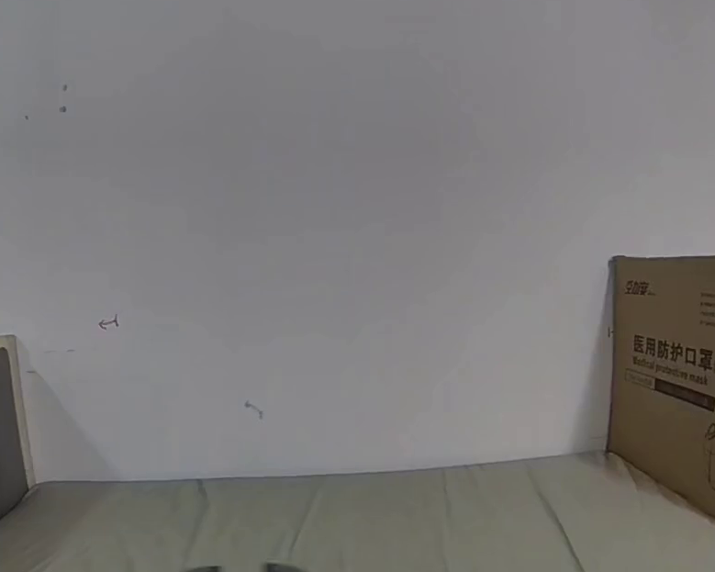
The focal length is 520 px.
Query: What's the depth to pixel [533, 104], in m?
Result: Depth: 1.252 m.
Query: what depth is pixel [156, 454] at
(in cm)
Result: Roughly 112.2 cm.
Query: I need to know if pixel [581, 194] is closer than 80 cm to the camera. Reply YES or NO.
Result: NO.
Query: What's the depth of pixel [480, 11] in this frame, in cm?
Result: The depth is 123.5 cm.
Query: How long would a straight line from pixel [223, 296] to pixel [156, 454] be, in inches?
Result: Around 16.3 in.
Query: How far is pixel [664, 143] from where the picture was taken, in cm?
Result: Close to 130.3 cm.
